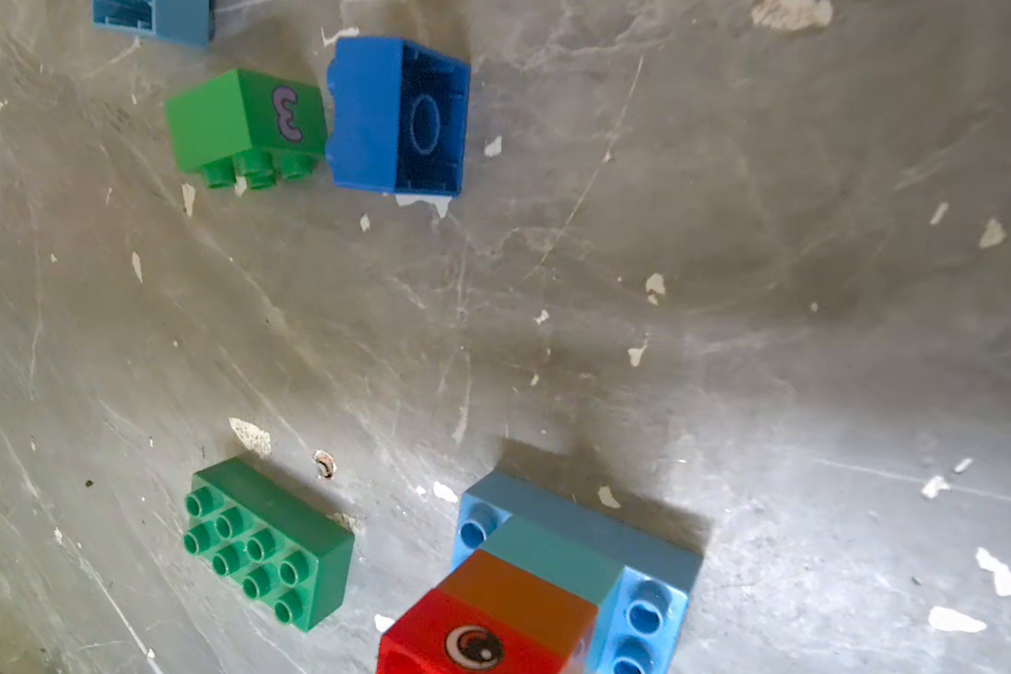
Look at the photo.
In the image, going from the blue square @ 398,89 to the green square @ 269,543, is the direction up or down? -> Down
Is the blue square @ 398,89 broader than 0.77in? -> Yep
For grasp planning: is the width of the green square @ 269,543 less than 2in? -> Yep
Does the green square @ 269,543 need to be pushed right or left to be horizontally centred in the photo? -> Right
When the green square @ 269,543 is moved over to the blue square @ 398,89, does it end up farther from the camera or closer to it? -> Closer
